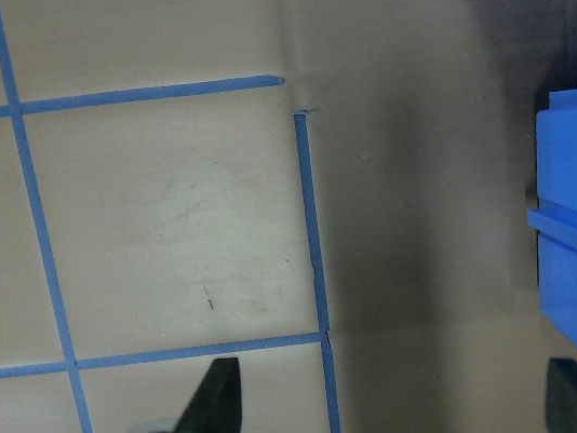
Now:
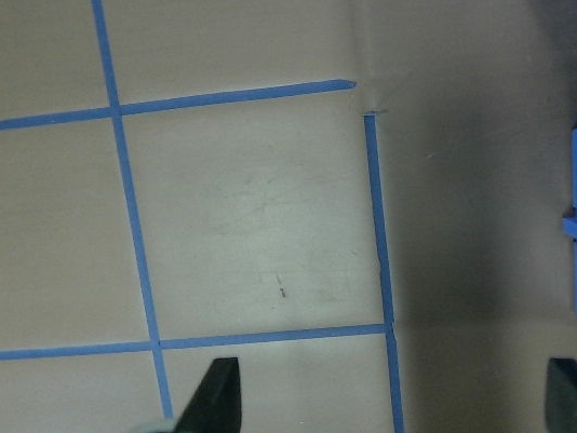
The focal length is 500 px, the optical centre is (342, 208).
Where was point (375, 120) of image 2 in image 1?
[306, 119]
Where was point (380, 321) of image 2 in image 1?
[315, 329]
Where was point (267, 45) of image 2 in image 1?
[185, 37]
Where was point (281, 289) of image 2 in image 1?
[209, 301]
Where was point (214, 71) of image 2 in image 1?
[126, 65]
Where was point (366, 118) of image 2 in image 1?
[297, 117]
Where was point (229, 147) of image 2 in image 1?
[146, 148]
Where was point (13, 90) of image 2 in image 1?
out of view
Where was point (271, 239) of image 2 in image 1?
[197, 247]
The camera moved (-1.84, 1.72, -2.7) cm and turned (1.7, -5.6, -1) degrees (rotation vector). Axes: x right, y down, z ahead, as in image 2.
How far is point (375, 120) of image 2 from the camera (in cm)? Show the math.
In image 1: (306, 119)
Lens distortion: small
Without the rotation = (306, 119) rotated by (-1.7, 5.6, 1) degrees = (356, 134)
Shift in x = 356 − 375 = -19 px
Pixels from centre = 356 − 342 = 14 px
Depth = (focal length × move right − pixels from centre × move ahead) / shift = (500 × (-1.84) − 14 × (-2.7)) / (-19) = (-920 − (-37.8)) / (-19) = -882.2 / (-19) = 46.4 cm
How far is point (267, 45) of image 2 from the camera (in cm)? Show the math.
In image 1: (185, 37)
Lens distortion: small
Without the rotation = (185, 37) rotated by (-1.7, 5.6, 1) degrees = (241, 55)
Shift in x = 241 − 267 = -26 px
Pixels from centre = 241 − 342 = -101 px
Depth = (focal length × move right − pixels from centre × move ahead) / shift = (500 × (-1.84) − (-101) × (-2.7)) / (-26) = (-920 − 272.7) / (-26) = -1192.7 / (-26) = 45.9 cm
